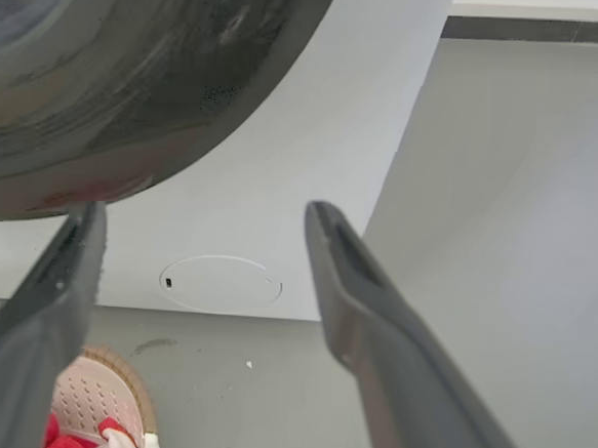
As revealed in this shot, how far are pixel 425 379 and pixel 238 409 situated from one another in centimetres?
46.1

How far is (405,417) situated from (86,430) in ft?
1.490

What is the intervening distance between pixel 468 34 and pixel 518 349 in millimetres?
598

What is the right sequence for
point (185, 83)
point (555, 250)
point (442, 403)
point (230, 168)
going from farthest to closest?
point (555, 250) > point (230, 168) > point (185, 83) > point (442, 403)

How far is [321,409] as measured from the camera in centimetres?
51.5

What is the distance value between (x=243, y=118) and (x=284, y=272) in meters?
0.238

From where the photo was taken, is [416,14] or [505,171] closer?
[416,14]

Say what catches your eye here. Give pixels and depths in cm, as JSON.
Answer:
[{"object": "wall skirting", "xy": [570, 30], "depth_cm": 95.7}]

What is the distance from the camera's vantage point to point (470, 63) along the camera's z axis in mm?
917

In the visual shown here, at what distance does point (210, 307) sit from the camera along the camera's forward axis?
0.520m

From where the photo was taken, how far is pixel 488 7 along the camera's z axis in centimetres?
90.5

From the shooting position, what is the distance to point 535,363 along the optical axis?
1.916 feet

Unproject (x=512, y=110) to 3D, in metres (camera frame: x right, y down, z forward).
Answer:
(0.325, -0.179, 0.847)

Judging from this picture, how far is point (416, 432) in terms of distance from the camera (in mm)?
71

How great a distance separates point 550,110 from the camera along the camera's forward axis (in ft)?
2.805

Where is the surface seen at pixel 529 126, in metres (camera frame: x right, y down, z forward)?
(0.340, -0.149, 0.825)

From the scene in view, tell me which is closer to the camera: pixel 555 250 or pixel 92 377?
pixel 92 377

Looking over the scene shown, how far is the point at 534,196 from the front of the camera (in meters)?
0.735
